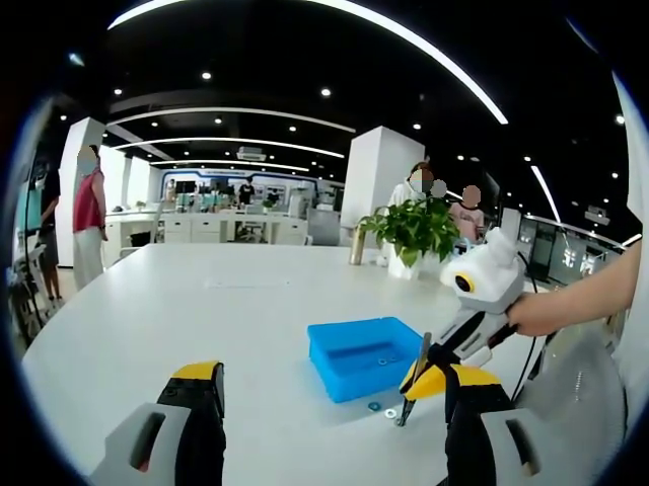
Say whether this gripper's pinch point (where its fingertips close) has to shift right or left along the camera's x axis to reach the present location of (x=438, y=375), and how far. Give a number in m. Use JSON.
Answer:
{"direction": "right", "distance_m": 0.096}

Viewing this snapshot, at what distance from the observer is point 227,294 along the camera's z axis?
483mm

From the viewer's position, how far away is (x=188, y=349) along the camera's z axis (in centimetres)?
26.1

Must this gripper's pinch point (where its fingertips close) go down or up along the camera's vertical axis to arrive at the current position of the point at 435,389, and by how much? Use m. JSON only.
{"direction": "down", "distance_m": 0.069}

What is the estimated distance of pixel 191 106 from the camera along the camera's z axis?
2064mm

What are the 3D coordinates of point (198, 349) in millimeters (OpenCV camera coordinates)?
(-223, 139, 269)

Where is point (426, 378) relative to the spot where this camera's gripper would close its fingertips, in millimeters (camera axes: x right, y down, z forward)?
(86, 58, 65)

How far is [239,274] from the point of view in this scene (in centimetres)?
61.7

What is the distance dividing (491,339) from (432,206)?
66.2 centimetres

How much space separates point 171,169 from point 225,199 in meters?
1.935

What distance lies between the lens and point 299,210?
3191mm

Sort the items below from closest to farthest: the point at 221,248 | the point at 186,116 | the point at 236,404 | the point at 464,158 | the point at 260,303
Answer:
1. the point at 236,404
2. the point at 260,303
3. the point at 221,248
4. the point at 186,116
5. the point at 464,158

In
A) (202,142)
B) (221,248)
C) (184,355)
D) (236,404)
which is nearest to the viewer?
(236,404)

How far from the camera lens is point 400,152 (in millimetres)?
2913

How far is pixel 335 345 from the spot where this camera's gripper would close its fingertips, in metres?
0.231

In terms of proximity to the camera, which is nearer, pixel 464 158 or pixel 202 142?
pixel 464 158

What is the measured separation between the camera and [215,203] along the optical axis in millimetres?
4260

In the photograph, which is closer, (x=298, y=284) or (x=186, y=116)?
(x=298, y=284)

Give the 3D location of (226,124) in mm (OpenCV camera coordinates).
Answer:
(-2119, -2663, 3043)

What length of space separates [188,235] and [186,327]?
2.351 meters

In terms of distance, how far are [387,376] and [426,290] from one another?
0.539 meters

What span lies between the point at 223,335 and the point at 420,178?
5.232 ft

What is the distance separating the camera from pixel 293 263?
2.712 ft

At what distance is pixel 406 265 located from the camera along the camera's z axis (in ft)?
2.423

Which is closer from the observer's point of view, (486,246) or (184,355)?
(486,246)

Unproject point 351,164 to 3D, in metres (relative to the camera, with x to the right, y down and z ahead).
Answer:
(0.243, -1.723, 3.456)

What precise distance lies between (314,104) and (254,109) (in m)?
1.002
